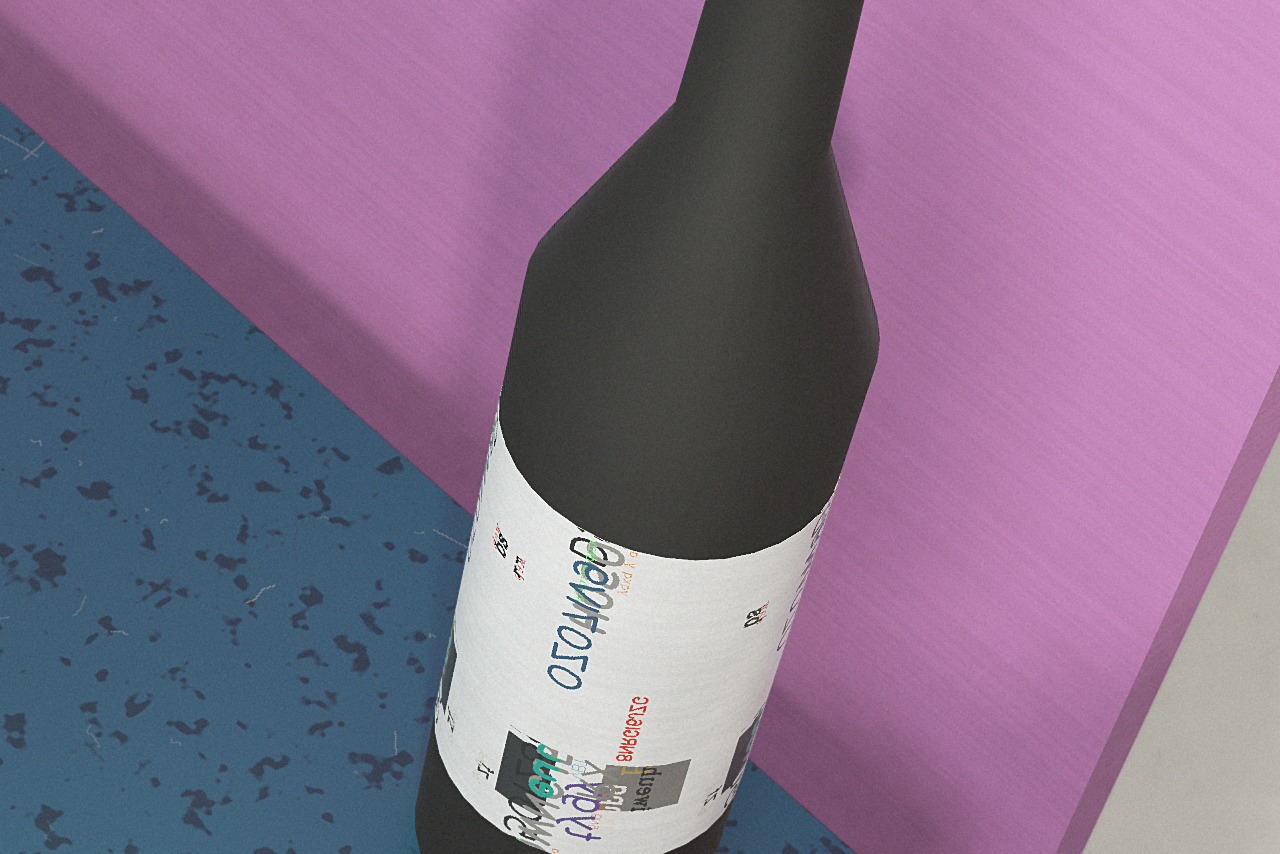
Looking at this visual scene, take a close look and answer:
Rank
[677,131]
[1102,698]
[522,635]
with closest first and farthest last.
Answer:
[677,131] < [522,635] < [1102,698]

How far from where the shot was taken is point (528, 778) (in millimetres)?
739

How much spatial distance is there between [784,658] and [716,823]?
15.1 cm

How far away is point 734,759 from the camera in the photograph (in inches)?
29.56

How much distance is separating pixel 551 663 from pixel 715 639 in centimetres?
3.8

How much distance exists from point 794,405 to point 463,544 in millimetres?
232

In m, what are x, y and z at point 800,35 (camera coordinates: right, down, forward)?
(0.030, -0.073, 0.602)

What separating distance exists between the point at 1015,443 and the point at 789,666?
13.8cm

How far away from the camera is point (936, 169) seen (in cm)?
78.3

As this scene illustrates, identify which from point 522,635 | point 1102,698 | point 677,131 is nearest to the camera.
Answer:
point 677,131

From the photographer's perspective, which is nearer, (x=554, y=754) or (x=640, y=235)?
(x=640, y=235)

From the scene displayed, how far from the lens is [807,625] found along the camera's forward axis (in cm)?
90.3

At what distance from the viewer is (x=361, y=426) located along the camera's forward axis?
0.890 metres

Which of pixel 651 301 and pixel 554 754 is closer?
pixel 651 301

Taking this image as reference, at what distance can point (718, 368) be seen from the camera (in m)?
0.643

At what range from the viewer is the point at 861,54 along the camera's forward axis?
783 mm

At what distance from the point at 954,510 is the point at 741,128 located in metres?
0.239

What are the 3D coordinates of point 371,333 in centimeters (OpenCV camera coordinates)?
(-8.3, -2.9, 99.2)

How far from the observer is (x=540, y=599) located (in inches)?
27.52

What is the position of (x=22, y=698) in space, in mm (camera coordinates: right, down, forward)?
(-155, 68, 808)

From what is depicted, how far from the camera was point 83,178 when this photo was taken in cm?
93.7

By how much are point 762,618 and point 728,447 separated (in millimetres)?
66

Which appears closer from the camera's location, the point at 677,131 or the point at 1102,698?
the point at 677,131
